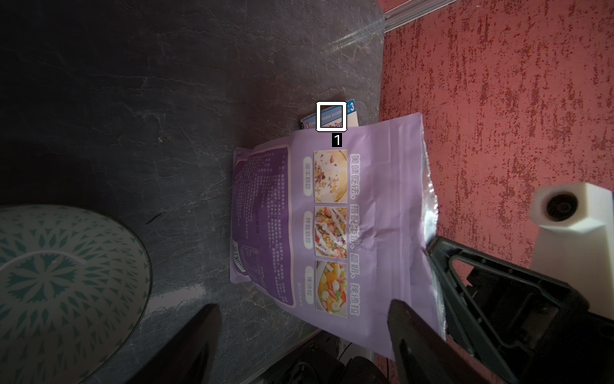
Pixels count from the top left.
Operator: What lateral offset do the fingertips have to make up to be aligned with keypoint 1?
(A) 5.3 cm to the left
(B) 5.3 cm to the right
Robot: B
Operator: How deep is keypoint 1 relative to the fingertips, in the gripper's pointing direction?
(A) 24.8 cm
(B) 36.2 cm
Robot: B
